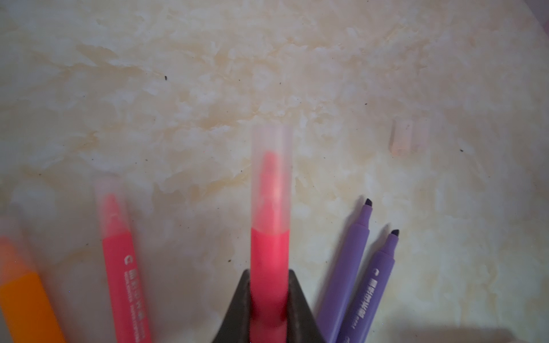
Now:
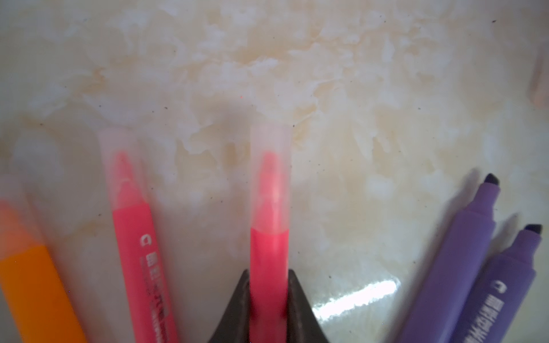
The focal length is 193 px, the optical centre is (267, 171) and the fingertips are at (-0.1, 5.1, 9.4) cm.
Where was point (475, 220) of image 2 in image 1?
[360, 230]
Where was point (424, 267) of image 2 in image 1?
[333, 264]
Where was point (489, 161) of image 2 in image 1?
[369, 190]
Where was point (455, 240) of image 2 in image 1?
[348, 244]
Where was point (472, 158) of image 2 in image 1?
[358, 188]
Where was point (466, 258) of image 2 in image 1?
[354, 254]
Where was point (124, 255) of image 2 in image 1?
[110, 273]
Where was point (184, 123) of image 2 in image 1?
[160, 171]
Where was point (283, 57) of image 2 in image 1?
[234, 124]
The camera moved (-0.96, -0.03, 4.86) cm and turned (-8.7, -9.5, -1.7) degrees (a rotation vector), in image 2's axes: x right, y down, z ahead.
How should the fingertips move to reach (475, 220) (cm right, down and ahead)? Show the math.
Match in image 1: (360, 230)
Lens distortion: small
Without the rotation = (360, 230) rotated by (8.7, 9.5, 1.7) degrees = (397, 207)
Shift in x = 397 - 475 = -78 px
Pixels from centre = 397 - 267 = 130 px
Depth = (focal length × move right - pixels from centre × move ahead) / shift = (193 × (-0.96) - 130 × 4.86) / (-78) = (-185.28 - 631.8) / (-78) = -817.08 / (-78) = 10.5 cm
Right of the camera ≈ 11.4 cm
Down from the camera ≈ 2.5 cm
Offset = (right, down, depth) - fingertips = (11.4, 2.5, 10.5) - (-0.1, 5.1, 9.4) = (11.5, -2.6, 1.1) cm
Between the fingers? no
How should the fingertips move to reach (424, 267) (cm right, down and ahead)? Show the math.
Match in image 1: (333, 264)
Lens distortion: small
Without the rotation = (333, 264) rotated by (8.7, 9.5, 1.7) degrees = (363, 238)
Shift in x = 363 - 424 = -61 px
Pixels from centre = 363 - 267 = 96 px
Depth = (focal length × move right - pixels from centre × move ahead) / shift = (193 × (-0.96) - 96 × 4.86) / (-61) = (-185.28 - 466.56) / (-61) = -651.84 / (-61) = 10.7 cm
Right of the camera ≈ 8.8 cm
Down from the camera ≈ 5.0 cm
Offset = (right, down, depth) - fingertips = (8.8, 5.0, 10.7) - (-0.1, 5.1, 9.4) = (8.9, -0.1, 1.3) cm
Between the fingers? no
